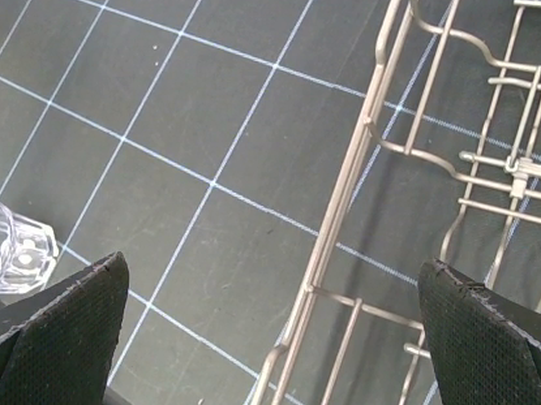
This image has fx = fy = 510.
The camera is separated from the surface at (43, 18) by 53.0 cm.
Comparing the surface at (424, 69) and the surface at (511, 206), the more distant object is the surface at (424, 69).
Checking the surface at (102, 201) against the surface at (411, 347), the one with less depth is the surface at (411, 347).
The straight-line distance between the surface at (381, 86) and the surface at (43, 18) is 39.6 cm.
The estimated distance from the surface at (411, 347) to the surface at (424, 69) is 19.4 cm.
